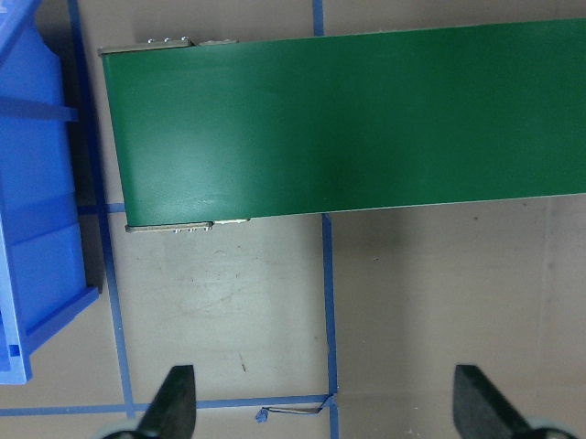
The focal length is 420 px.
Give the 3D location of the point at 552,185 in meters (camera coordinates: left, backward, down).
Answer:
(-0.229, -0.378, -0.032)

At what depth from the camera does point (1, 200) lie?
316mm

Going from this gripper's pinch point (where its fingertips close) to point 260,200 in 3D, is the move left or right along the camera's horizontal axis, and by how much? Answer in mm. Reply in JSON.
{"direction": "left", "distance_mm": 44}

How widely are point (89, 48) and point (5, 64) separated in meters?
0.107

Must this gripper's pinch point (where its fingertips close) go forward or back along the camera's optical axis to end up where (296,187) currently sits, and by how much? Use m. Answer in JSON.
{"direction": "forward", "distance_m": 0.218}

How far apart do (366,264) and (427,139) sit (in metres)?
0.158

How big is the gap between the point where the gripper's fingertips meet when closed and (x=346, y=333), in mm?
334

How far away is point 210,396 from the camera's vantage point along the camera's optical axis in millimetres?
498

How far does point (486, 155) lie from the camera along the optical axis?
0.375 m

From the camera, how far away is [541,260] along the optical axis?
467mm

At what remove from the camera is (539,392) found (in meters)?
0.498

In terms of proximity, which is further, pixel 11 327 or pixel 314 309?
pixel 314 309

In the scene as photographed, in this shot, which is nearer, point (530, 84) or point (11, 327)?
point (11, 327)

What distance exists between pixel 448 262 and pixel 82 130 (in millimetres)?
413

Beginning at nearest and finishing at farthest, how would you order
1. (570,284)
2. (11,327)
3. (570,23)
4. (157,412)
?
1. (157,412)
2. (11,327)
3. (570,23)
4. (570,284)

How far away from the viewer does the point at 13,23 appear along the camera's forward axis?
1.101 ft

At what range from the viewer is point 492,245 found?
0.464 m

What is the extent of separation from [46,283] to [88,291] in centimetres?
6.8

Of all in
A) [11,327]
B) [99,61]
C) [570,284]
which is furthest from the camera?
[570,284]

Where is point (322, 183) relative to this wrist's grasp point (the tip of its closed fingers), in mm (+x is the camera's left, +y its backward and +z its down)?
(-12, -218, -91)

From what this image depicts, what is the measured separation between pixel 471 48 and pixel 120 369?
49.2 cm

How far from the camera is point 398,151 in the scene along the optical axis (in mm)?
374

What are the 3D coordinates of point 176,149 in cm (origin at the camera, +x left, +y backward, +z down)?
(10.5, -37.3, -6.3)

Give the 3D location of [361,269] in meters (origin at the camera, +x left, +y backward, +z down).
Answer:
(-0.073, -0.469, 0.053)

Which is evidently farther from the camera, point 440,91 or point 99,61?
point 99,61

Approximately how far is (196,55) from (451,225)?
1.011 feet

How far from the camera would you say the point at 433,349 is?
0.487 metres
